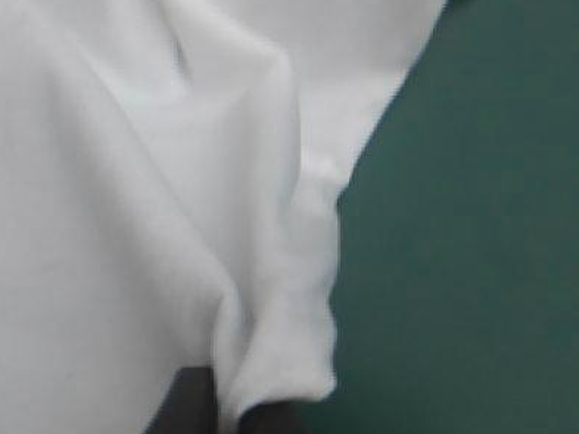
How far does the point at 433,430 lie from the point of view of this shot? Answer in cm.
About 22.1 cm.

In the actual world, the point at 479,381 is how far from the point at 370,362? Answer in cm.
Around 3.2 cm.

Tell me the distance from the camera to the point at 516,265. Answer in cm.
I'd say 23.2 cm.

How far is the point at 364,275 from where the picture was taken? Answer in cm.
About 23.0 cm.

